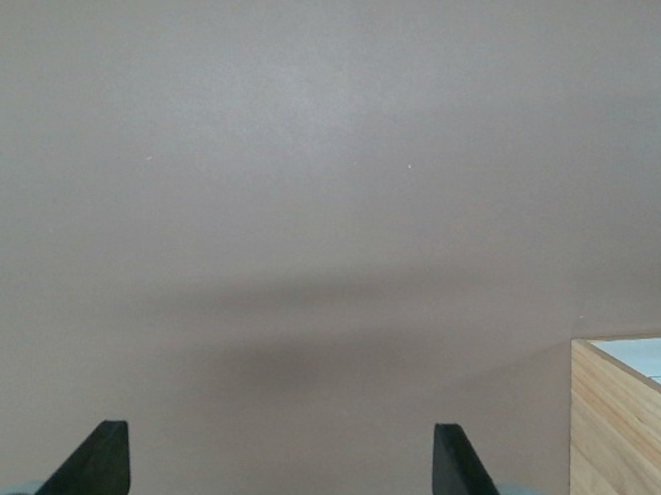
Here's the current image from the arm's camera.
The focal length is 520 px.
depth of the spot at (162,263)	55 cm.
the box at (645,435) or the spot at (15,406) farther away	The spot at (15,406).
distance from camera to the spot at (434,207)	56 cm.
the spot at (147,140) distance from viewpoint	53 cm.
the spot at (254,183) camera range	54 cm.
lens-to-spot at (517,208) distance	56 cm.
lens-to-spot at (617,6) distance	53 cm.
